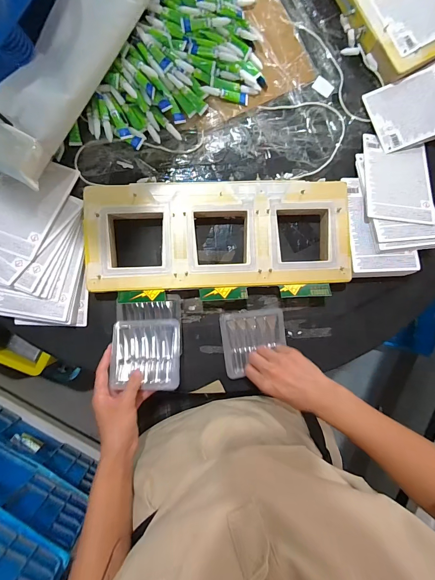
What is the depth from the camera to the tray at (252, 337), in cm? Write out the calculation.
Opposite edges: (234, 312), (243, 378)
True span across the view ≈ 10.8 cm
Span in the image = √((243 − 234)² + (378 − 312)²) = 67 px
Focal length ≈ 310 px
Distance from the camera = focal length × true span ÷ span in the image = 310 × 10.8 ÷ 67 = 50.0 cm
